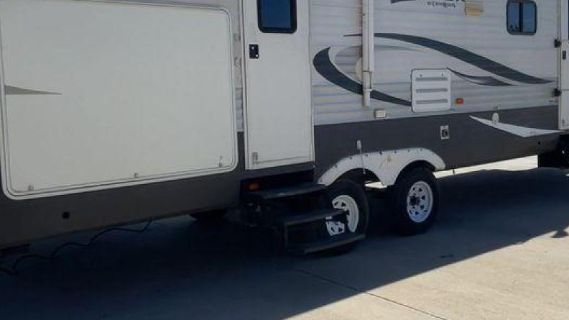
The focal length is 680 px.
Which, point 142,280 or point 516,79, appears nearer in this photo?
point 142,280

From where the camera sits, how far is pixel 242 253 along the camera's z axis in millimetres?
6873

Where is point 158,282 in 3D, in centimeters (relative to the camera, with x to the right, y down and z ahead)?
(-110, 106, 597)

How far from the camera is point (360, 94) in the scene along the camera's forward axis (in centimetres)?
656

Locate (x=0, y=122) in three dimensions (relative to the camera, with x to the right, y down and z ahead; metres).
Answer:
(-1.82, -0.24, 4.34)

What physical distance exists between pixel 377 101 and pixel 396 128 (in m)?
0.41

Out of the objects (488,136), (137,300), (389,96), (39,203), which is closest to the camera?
(39,203)

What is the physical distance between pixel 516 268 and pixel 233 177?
263 cm

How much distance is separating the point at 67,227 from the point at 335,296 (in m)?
2.11

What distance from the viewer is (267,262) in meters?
6.52

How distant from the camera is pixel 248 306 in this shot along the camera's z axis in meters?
5.28

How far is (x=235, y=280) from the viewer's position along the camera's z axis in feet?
19.6

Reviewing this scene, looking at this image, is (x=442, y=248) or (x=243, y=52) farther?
(x=442, y=248)

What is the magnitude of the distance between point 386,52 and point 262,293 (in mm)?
2713

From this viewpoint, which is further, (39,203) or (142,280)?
(142,280)

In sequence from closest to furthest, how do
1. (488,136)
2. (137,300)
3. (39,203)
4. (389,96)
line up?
(39,203), (137,300), (389,96), (488,136)

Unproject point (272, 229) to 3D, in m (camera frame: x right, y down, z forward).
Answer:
(-0.10, 0.60, 5.89)

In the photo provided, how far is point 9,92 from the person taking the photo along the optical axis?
4.38m

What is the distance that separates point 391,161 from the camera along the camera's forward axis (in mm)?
6934

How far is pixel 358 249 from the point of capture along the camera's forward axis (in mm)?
6793

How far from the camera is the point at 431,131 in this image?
729cm

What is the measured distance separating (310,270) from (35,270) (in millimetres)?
2557

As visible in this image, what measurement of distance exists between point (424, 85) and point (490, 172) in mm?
5438
